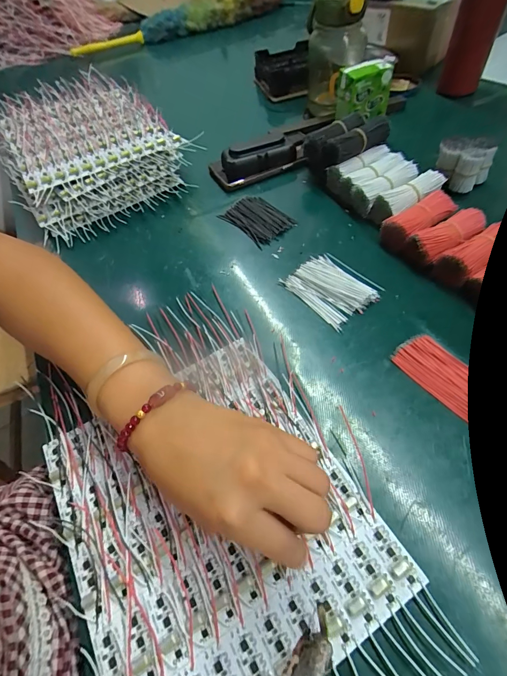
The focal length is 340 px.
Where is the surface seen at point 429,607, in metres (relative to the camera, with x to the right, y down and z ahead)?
(0.108, 0.166, 0.209)

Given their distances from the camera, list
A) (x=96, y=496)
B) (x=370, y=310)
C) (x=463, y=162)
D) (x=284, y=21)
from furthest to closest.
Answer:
(x=284, y=21) → (x=463, y=162) → (x=370, y=310) → (x=96, y=496)

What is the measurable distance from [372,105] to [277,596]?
1.933ft

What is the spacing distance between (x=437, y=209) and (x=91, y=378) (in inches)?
15.39

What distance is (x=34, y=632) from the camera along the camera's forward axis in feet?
0.859

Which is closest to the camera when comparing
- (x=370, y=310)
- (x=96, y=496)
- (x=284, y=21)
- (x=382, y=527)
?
(x=382, y=527)

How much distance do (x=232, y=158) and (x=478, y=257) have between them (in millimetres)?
349

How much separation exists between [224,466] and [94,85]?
72.3 centimetres

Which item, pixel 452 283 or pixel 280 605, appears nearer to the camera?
pixel 280 605

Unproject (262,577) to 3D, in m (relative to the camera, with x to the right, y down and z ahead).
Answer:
(0.006, 0.159, 0.225)

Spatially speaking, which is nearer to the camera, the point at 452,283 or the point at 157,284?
the point at 452,283

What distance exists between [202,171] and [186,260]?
7.10 inches

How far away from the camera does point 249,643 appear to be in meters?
0.208

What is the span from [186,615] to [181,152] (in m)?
0.536

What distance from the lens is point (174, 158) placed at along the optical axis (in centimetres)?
48.5

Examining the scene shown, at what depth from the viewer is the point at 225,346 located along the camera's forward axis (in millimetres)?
331

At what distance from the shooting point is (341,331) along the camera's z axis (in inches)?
13.21

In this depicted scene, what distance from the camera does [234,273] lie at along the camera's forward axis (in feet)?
1.297

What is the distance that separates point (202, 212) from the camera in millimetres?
471

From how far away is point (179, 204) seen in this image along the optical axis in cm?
48.5

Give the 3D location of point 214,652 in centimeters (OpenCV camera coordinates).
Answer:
(-2.4, 19.2, 20.6)

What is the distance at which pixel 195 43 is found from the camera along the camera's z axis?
0.891m
